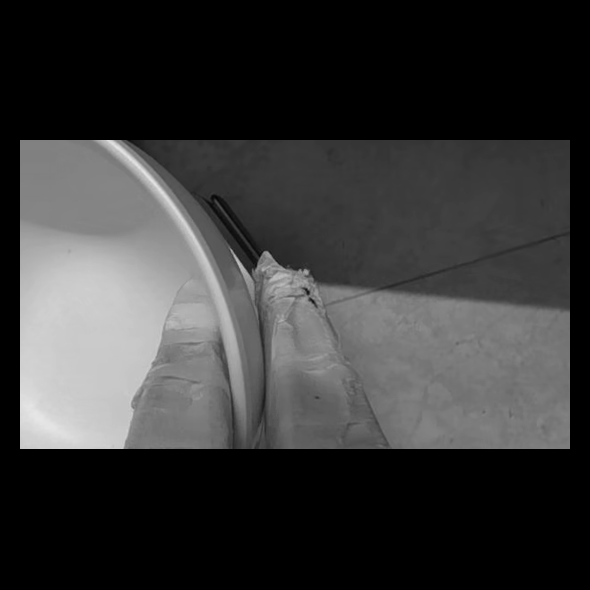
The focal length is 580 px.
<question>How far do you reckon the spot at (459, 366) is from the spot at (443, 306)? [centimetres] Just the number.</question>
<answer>6.9</answer>
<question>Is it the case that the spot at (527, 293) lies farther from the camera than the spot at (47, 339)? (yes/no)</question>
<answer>yes</answer>
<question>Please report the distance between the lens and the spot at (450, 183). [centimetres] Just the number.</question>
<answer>67.0</answer>
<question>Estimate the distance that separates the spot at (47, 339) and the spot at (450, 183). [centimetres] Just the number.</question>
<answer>57.9</answer>
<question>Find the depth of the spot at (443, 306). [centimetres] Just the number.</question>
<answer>67.7</answer>
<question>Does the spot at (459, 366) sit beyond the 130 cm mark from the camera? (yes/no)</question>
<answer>no</answer>
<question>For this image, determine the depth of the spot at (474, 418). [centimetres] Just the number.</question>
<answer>67.7</answer>
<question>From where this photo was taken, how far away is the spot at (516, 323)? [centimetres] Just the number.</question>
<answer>66.5</answer>
